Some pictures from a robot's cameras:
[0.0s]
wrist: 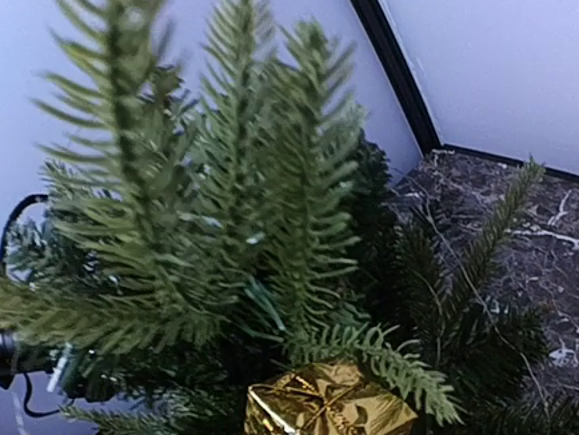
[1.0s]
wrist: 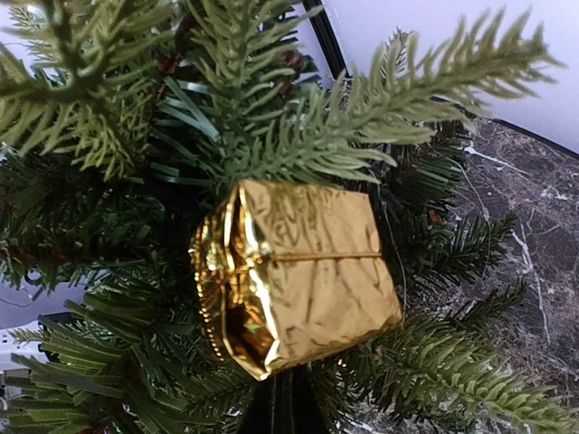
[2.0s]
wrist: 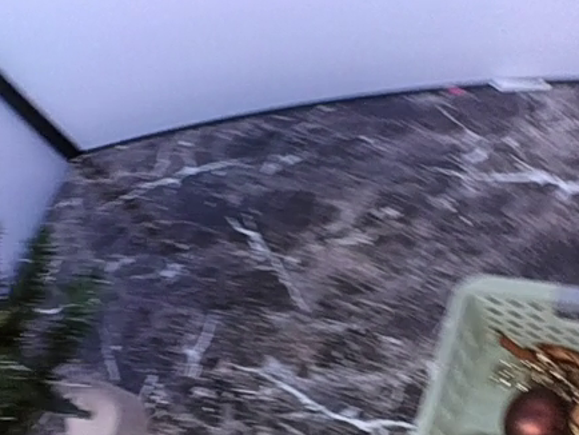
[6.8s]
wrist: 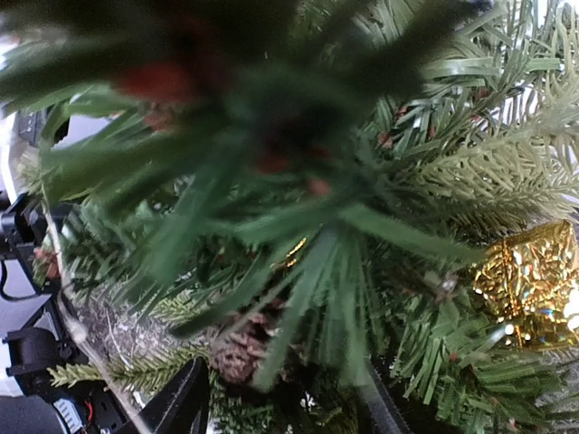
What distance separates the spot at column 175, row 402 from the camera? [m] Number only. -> 0.066
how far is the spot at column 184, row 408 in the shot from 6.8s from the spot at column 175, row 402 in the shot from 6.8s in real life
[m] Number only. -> 0.005
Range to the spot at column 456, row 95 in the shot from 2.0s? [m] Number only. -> 0.486
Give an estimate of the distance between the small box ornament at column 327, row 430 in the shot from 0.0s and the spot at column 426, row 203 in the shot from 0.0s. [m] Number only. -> 0.607
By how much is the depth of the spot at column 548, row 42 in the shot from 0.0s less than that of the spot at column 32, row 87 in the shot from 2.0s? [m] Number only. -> 0.269
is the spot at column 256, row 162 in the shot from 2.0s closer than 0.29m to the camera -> No
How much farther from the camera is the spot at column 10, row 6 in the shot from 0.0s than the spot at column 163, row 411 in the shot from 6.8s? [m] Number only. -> 0.396
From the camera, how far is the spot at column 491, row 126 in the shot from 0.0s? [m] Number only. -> 0.661
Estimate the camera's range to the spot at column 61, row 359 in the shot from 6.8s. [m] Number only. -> 0.296
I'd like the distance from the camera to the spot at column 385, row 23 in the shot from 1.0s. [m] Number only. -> 0.482
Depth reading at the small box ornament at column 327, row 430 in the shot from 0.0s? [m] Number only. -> 0.099
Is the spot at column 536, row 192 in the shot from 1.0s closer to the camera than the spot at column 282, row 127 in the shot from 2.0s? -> Yes
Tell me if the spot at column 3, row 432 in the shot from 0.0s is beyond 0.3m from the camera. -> Yes
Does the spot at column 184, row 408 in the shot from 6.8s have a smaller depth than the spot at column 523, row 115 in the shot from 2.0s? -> Yes
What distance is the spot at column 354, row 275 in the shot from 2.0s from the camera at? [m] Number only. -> 0.414
